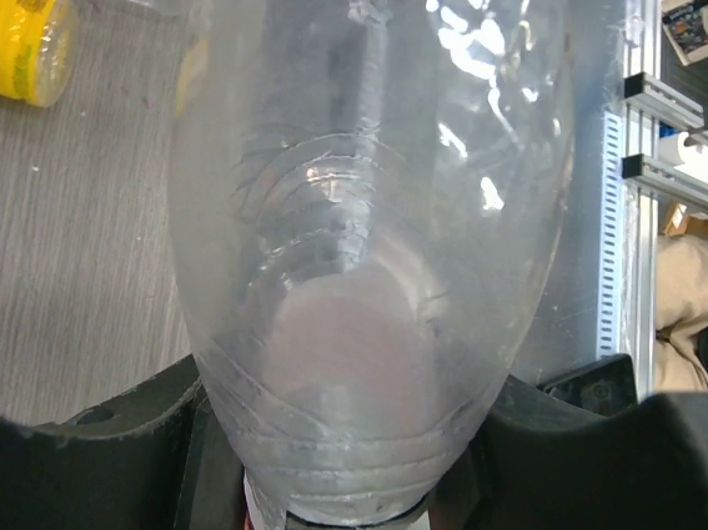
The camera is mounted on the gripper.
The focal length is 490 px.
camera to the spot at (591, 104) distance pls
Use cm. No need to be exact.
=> Roughly 62 cm.
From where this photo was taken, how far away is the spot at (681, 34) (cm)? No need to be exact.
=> 235 cm or so.
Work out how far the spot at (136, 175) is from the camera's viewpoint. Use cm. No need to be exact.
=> Roughly 35 cm.
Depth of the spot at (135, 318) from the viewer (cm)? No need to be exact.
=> That's 34 cm.
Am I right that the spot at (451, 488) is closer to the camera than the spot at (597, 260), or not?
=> Yep
